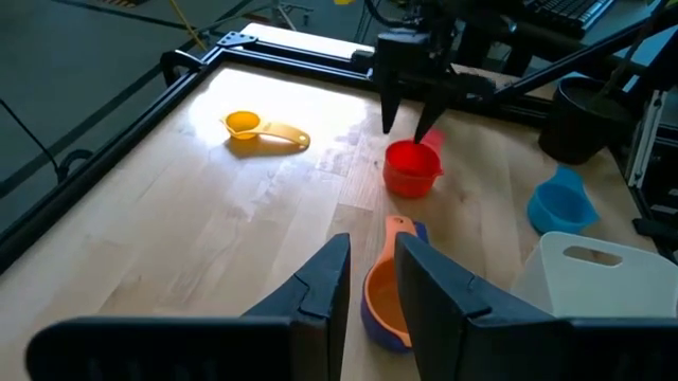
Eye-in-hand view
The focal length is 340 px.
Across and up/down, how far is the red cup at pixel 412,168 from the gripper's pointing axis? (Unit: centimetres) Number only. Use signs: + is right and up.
(8.6, -7.4)
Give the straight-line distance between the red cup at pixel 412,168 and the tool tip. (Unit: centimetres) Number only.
37.8
